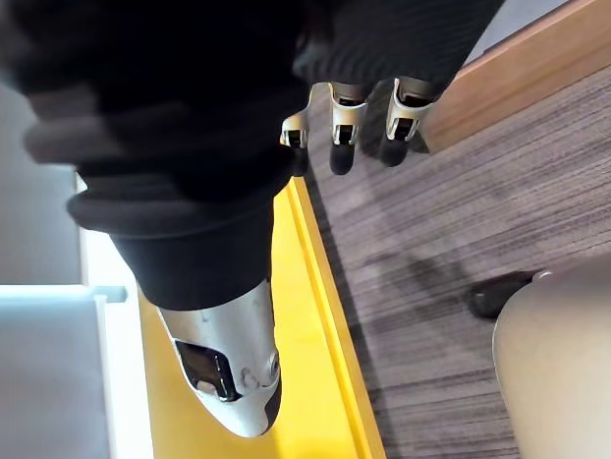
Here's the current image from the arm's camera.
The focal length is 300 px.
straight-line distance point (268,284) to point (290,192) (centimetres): 46
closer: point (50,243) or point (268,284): point (268,284)
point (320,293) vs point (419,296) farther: point (419,296)
